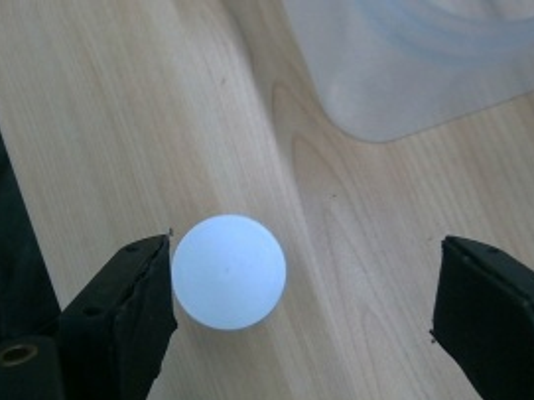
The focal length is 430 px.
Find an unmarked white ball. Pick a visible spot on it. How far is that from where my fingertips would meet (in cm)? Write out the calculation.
Where the fingertips would meet: pixel (301, 261), depth: about 11.2 cm
Unmarked white ball: pixel (229, 261), depth: about 14.6 cm
Forward = object depth - fingertip depth = 14.6 - 11.2 = 3.4 cm
Right of the fingertips: about -2.2 cm
Down from the fingertips: about 0.2 cm
Distance = sqrt(forward^2 + right^2 + down^2) = sqrt(3.4^2 + (-2.2)^2 + 0.2^2) = 4.1 cm
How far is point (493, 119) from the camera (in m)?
0.211
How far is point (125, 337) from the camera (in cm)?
7.3
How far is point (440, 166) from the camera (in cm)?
20.8
